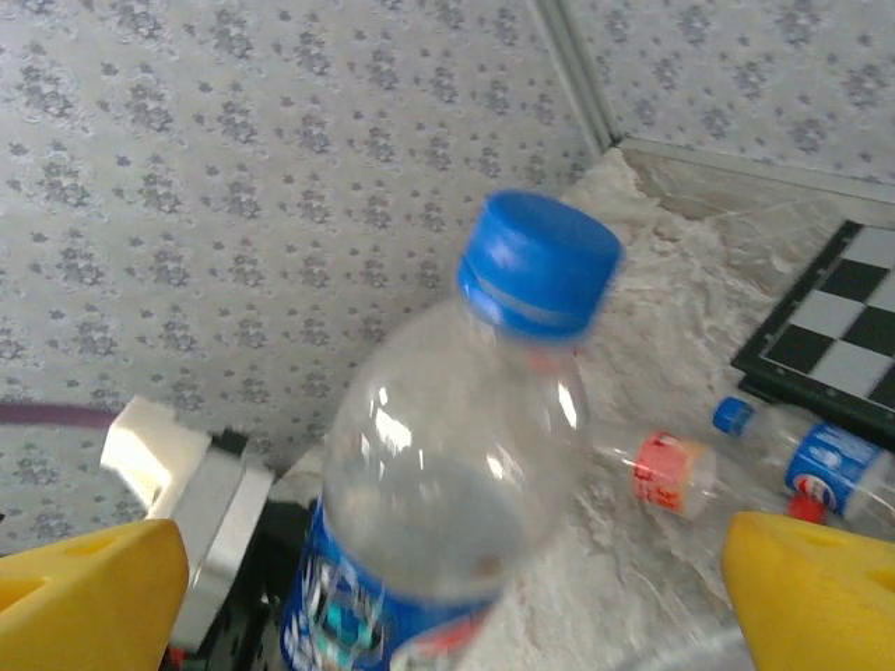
**If the photo were rotated 90 degrees counterclockwise, would the blue label near (x=822, y=469) appear above or below the red label near (x=683, y=473)?**
Above.

**Would a small move of the gripper to the camera's right take it farther from the red label near (x=683, y=473)?**
No.

**When rendering a z-buffer whose values increase with distance from the camera, which has the larger value, the blue label near (x=822, y=469) or the bottle near (x=469, y=462)?**
The blue label.

**Which side should I shove the blue label near (x=822, y=469) from, right or left, so it slides out of the frame across the closer side edge?**
Left.

